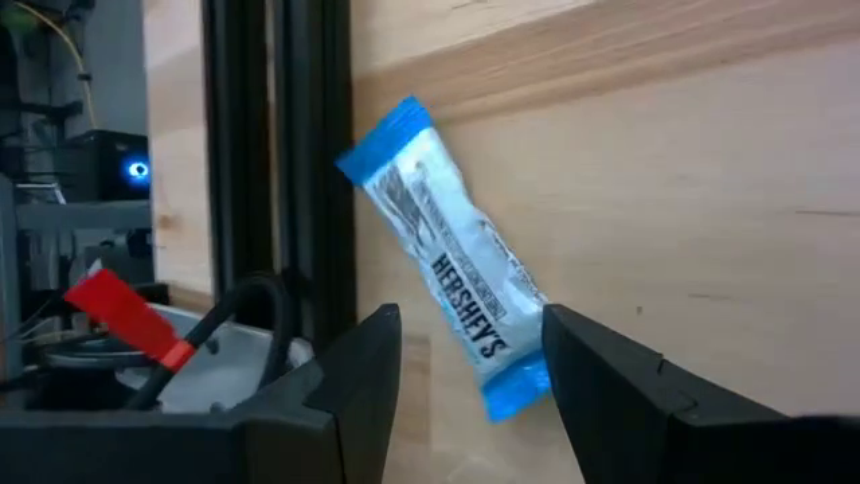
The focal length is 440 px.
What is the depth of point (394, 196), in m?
0.146
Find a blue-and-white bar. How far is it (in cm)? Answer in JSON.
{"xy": [446, 280], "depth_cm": 13.4}
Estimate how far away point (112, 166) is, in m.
1.383
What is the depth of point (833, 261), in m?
0.085
